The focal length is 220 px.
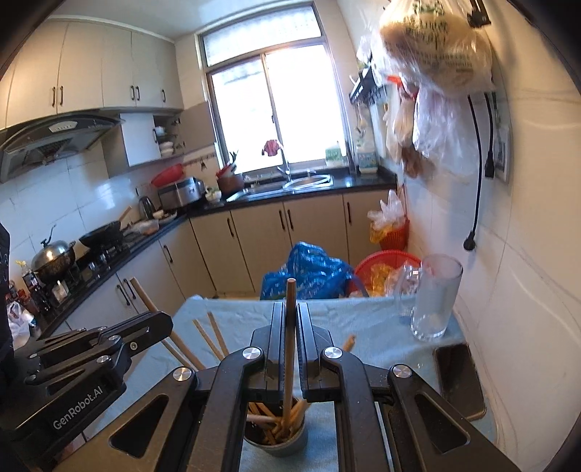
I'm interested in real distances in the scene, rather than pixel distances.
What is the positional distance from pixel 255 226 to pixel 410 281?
1208 mm

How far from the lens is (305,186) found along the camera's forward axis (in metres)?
1.411

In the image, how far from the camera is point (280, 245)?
1503 millimetres

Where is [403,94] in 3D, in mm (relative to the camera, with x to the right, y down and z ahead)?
(367, -491, 498)

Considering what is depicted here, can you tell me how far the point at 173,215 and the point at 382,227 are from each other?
1.352 meters

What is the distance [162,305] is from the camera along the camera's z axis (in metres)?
1.203

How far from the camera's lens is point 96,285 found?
0.755 m

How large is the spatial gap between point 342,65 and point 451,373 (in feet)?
6.581

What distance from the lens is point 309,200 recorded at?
4.368ft

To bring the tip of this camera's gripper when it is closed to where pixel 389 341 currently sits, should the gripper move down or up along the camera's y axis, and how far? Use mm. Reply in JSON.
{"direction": "down", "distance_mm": 138}

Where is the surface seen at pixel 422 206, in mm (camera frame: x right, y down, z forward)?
(584, -191, 811)

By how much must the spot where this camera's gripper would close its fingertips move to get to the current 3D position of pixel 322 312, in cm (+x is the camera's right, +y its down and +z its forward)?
(8.2, 10.3, 36.1)

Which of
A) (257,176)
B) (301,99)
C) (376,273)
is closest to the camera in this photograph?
(376,273)

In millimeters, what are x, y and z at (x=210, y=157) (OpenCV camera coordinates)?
(-698, -862, 1835)

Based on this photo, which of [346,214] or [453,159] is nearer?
[453,159]

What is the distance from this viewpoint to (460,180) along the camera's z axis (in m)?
0.386

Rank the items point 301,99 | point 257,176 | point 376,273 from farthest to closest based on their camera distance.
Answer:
point 257,176
point 301,99
point 376,273

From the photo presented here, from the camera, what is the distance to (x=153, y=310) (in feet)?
0.452

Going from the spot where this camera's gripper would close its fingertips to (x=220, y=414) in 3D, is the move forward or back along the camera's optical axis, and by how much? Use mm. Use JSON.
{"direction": "back", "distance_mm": 81}

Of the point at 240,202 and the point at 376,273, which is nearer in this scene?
the point at 376,273

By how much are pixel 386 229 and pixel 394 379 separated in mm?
1103

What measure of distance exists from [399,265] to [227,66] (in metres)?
2.144

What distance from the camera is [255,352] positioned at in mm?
79

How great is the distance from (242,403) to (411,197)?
1.123 meters

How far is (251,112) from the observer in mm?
1698

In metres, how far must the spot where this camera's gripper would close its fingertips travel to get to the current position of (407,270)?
0.309
